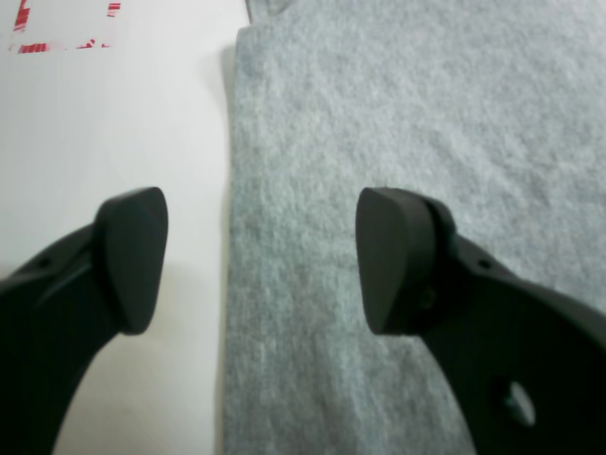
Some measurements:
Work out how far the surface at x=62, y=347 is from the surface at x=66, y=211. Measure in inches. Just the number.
5.7
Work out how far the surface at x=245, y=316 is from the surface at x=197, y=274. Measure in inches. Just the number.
1.3
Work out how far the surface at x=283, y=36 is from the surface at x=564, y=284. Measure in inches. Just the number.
7.7
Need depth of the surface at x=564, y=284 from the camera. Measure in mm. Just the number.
159
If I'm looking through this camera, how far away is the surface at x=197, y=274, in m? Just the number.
0.164
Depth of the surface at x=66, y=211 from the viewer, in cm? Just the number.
17.7
